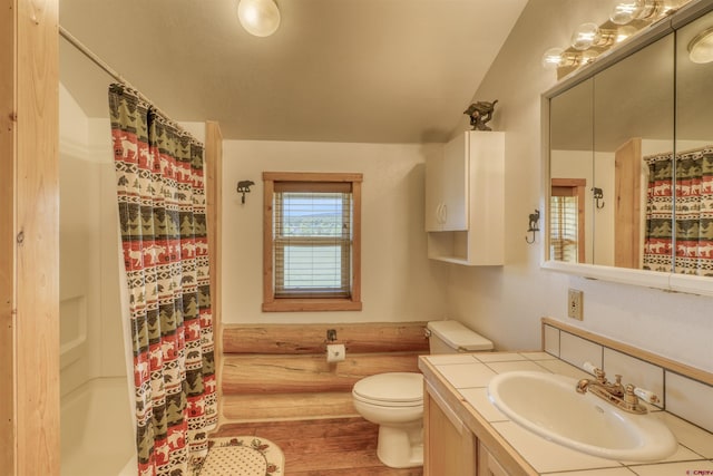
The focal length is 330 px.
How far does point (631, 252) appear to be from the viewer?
1.03 metres

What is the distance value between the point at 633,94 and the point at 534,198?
1.99ft

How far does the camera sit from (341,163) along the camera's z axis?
2.55m

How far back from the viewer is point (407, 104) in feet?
7.39

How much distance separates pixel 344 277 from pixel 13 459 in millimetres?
2064

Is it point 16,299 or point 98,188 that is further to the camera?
point 98,188

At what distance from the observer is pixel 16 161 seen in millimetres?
696

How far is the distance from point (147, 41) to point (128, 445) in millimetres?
2300

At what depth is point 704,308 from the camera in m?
0.91

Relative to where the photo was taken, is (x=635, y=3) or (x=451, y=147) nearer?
(x=635, y=3)

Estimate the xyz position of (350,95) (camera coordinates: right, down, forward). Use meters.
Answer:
(-0.04, -0.94, 2.18)

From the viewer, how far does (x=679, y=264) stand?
35.4 inches

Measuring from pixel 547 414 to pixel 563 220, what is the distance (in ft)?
2.40

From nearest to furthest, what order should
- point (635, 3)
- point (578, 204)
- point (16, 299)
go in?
1. point (16, 299)
2. point (635, 3)
3. point (578, 204)

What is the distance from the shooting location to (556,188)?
1387 mm

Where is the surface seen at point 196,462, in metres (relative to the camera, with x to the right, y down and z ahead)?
(-0.90, 1.26, 1.85)

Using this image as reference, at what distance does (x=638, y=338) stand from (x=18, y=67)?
183 centimetres

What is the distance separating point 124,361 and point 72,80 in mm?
1775

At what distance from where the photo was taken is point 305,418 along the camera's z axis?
2414 millimetres

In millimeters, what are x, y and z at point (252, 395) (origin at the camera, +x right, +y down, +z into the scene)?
(-759, 1145, 2410)

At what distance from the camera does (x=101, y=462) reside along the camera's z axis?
6.12 ft

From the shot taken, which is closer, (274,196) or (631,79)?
(631,79)

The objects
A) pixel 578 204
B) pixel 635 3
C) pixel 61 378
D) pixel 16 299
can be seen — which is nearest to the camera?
pixel 16 299
